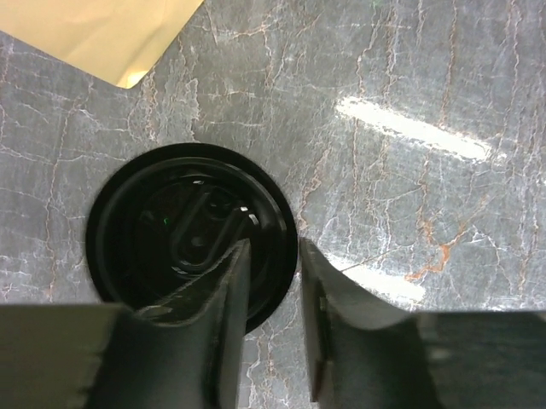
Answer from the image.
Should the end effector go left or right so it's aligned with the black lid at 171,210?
left
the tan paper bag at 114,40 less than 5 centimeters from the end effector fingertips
no
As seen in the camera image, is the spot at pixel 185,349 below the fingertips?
yes
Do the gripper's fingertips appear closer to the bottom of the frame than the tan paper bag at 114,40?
yes
